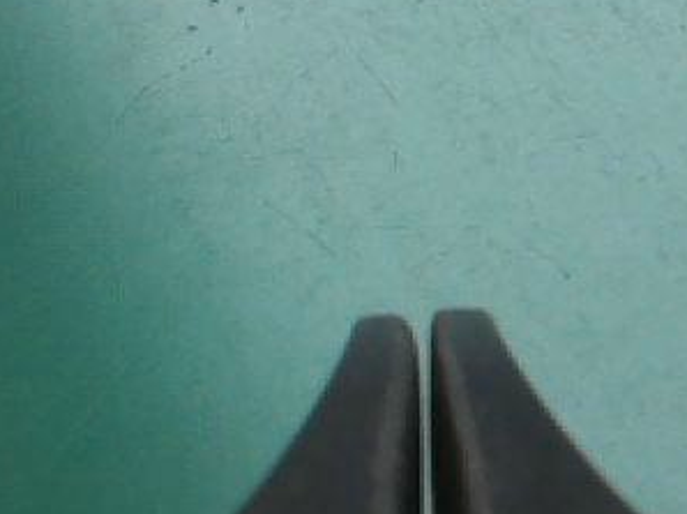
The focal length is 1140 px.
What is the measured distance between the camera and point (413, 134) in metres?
0.317

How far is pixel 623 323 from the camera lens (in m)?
0.280

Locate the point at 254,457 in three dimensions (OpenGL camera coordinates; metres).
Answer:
(-0.020, -0.045, -0.273)

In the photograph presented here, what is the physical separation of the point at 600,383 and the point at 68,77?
0.588ft

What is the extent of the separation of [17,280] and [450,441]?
231 mm

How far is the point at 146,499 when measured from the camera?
10.66 inches

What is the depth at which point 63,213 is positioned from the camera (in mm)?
316

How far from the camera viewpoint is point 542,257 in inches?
11.49

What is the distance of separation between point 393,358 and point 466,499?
0.071ft

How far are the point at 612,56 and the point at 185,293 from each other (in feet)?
0.454

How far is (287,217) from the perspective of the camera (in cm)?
30.7

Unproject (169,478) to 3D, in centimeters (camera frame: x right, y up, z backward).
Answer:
(-3.9, -4.9, -27.3)

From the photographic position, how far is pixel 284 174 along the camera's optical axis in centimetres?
31.5

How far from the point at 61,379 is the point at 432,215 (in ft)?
0.331

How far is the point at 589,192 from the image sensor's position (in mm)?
301

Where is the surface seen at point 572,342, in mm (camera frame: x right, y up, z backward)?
(56, -21, -280)

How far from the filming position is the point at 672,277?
284 millimetres

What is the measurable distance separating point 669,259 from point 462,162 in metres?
0.061
